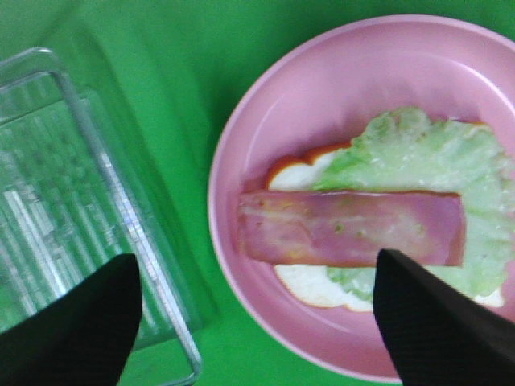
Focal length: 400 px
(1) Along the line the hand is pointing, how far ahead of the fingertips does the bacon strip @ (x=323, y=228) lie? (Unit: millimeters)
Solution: ~97mm.
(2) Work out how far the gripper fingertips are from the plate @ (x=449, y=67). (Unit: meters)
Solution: ~0.171m.
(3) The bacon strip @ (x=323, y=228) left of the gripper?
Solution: No.
